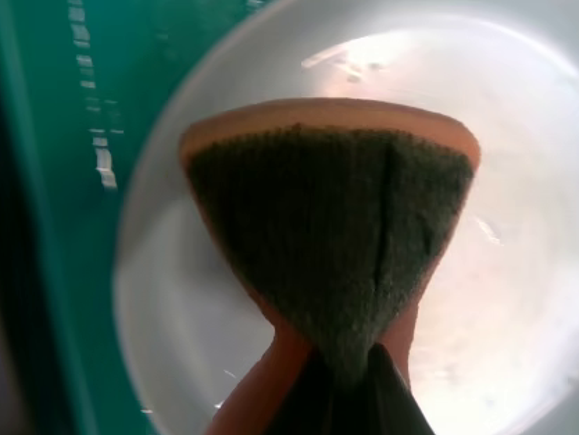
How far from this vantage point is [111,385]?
0.151 metres

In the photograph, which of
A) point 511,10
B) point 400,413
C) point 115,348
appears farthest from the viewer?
point 115,348

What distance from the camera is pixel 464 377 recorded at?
16.1cm

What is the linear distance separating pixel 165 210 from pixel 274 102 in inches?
1.79

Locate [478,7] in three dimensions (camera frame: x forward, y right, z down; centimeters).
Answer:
(12.7, 5.6, -6.3)

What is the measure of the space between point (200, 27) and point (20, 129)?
2.22 inches

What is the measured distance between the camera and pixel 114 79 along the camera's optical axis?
0.427 ft

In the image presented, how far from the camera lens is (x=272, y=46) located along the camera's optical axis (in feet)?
0.428

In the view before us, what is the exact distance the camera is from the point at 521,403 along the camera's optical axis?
6.58 inches

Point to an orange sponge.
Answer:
[324,220]

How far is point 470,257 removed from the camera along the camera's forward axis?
0.150 metres

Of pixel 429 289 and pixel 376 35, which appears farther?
pixel 429 289

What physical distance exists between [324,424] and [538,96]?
12.7 cm

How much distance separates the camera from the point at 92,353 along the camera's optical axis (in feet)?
0.486

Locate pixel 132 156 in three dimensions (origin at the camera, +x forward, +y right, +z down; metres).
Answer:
(0.135, -0.044, -0.018)

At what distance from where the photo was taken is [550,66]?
5.34 inches

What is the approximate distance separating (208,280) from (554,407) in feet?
0.473
